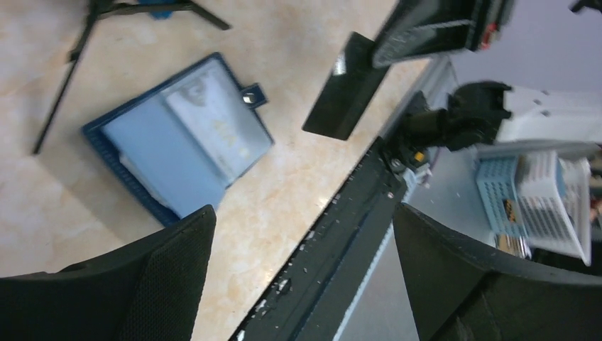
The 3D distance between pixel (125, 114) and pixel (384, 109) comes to 393mm.
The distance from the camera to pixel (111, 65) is 223mm.
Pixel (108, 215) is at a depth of 215mm.
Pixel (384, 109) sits 498mm from the camera.
